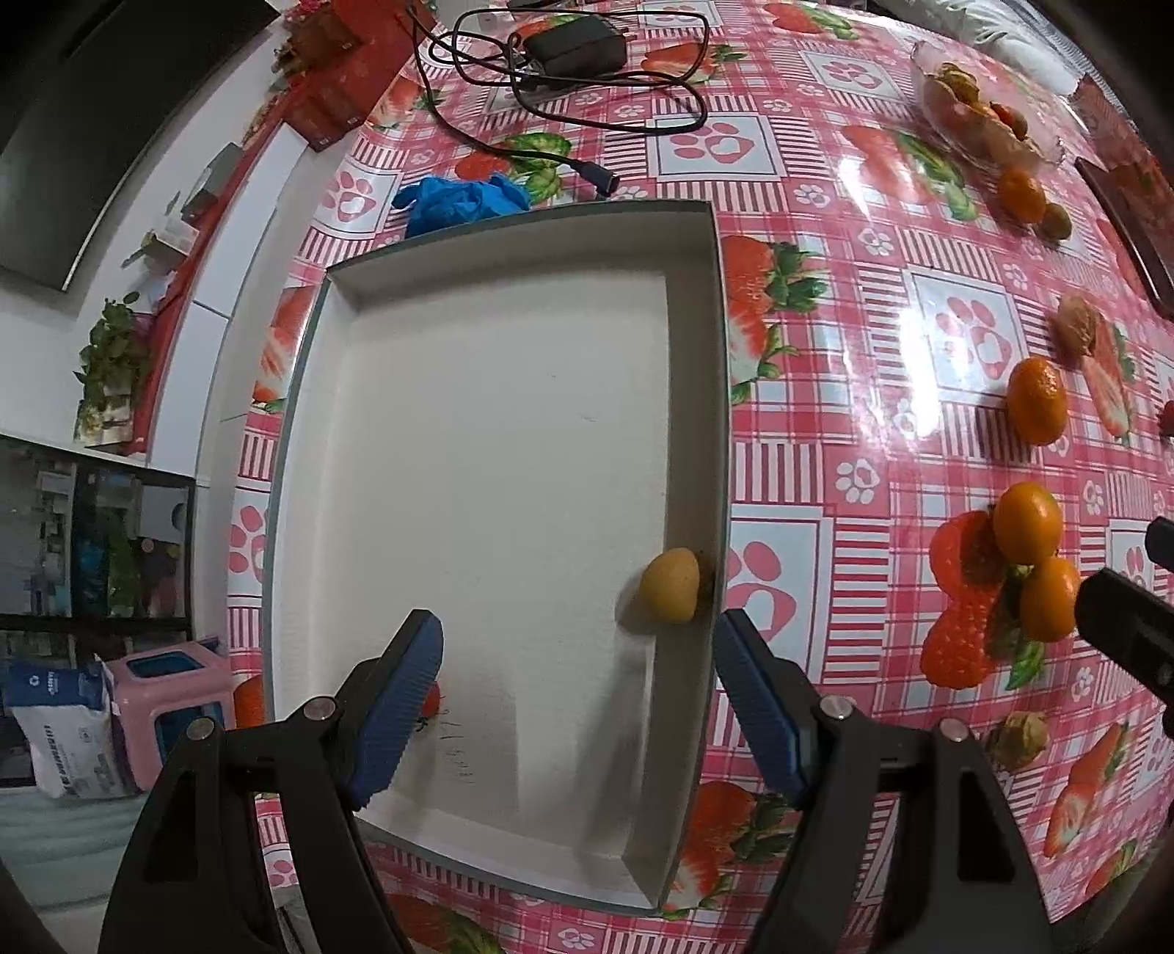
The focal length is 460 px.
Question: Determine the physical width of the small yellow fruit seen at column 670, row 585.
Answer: 0.023 meters.

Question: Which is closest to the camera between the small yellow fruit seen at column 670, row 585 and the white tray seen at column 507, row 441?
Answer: The small yellow fruit.

